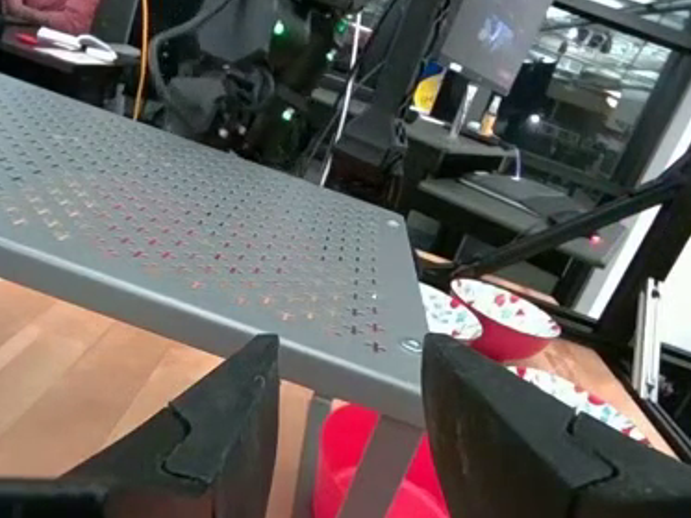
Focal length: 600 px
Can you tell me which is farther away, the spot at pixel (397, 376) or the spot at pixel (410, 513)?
The spot at pixel (410, 513).
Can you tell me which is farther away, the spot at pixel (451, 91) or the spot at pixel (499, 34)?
The spot at pixel (451, 91).
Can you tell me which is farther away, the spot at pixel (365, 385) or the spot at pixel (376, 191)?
The spot at pixel (376, 191).
